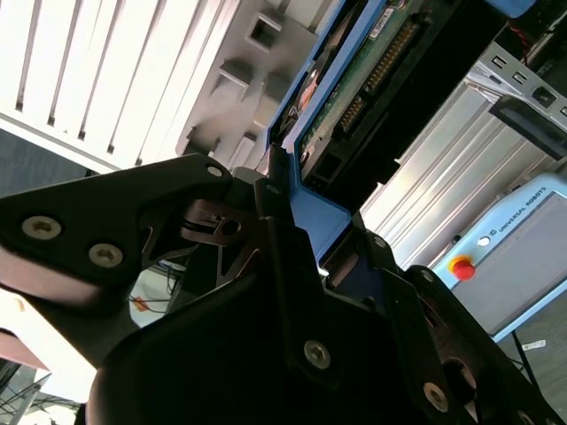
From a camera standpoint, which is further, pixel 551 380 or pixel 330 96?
pixel 551 380

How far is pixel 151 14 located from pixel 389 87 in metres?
0.378

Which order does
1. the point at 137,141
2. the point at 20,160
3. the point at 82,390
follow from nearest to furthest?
1. the point at 82,390
2. the point at 137,141
3. the point at 20,160

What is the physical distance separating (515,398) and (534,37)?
370mm

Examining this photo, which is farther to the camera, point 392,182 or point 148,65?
point 392,182

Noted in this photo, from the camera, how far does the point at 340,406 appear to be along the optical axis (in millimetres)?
65

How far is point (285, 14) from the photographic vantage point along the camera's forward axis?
0.390 metres

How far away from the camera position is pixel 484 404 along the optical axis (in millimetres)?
88

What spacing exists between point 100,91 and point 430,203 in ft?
1.557

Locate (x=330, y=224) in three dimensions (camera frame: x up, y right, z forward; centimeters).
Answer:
(-0.5, 1.9, 13.5)

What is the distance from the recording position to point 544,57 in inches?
15.60

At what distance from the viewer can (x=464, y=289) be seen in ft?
1.840

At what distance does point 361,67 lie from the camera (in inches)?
5.07

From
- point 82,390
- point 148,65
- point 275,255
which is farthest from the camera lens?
point 148,65

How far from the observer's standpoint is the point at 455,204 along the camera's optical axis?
0.516 metres

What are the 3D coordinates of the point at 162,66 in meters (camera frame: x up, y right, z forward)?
(0.174, -0.145, 0.422)

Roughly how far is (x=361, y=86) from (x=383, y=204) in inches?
16.40

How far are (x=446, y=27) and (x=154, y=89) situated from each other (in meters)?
0.401

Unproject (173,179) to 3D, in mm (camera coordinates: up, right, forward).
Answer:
(9, -30, 97)

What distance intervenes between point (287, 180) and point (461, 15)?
77 mm

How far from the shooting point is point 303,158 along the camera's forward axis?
0.146 m

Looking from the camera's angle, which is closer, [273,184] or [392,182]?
[273,184]

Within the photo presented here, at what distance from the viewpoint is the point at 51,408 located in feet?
6.749
